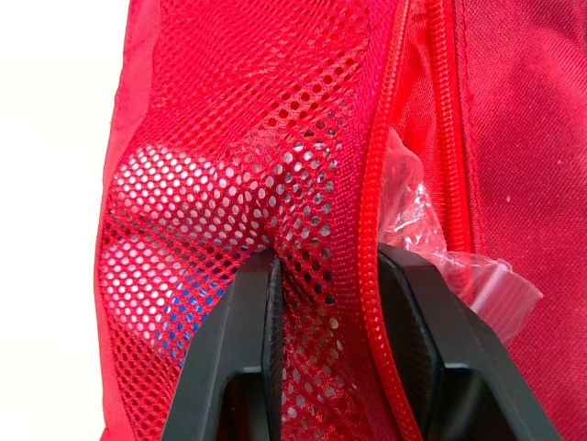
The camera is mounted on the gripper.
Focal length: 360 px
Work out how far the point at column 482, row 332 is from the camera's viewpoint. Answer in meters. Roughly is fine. It's 0.06 meters away.
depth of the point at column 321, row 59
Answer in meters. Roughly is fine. Somewhere near 0.10 meters.
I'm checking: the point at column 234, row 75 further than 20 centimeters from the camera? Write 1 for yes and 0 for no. 0
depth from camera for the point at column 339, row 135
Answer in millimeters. The point at column 339, row 135 sits about 85 millimeters away.
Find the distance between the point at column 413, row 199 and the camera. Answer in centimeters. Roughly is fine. The camera is 10 centimeters from the point at column 413, row 199.
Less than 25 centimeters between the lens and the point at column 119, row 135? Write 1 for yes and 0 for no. 1
